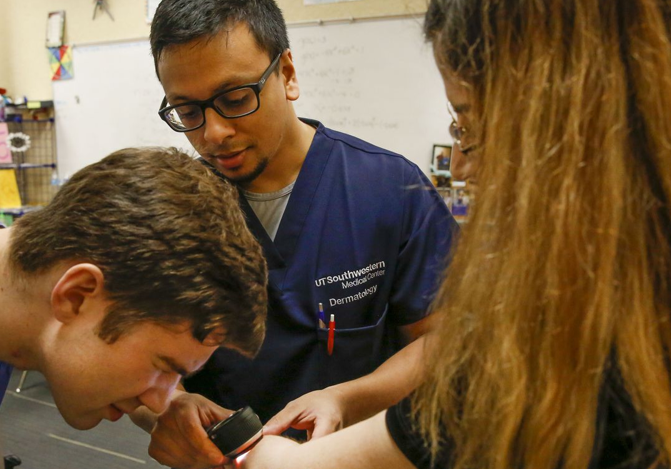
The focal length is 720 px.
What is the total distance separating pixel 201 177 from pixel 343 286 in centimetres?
37

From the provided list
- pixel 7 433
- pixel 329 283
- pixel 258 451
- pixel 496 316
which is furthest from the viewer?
pixel 7 433

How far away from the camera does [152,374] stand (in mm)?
1002

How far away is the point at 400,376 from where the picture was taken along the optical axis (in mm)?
1253

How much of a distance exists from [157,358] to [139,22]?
412 cm

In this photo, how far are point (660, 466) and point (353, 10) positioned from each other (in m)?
3.71

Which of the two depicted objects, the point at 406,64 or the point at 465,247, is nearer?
the point at 465,247

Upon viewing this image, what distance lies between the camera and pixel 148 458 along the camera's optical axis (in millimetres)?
3322

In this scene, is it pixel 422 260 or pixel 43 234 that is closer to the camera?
pixel 43 234

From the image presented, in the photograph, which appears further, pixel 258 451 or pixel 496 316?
pixel 258 451

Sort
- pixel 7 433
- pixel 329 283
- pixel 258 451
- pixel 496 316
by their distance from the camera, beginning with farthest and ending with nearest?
pixel 7 433, pixel 329 283, pixel 258 451, pixel 496 316

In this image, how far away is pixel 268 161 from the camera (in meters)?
1.32

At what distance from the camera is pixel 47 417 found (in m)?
3.79

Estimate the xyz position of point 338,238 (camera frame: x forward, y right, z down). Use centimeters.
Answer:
(129, 0, 1)

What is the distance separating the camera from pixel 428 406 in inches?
24.5

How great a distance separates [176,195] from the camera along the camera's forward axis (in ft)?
3.13

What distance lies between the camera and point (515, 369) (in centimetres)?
59

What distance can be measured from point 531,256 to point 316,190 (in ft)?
2.42

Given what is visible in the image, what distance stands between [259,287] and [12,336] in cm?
35

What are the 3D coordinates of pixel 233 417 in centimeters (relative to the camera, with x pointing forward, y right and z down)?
(102, -15, 27)

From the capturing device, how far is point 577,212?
60cm

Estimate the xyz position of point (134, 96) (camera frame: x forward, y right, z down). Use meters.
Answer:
(4.70, -1.33, -0.91)

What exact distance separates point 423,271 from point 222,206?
1.48 ft
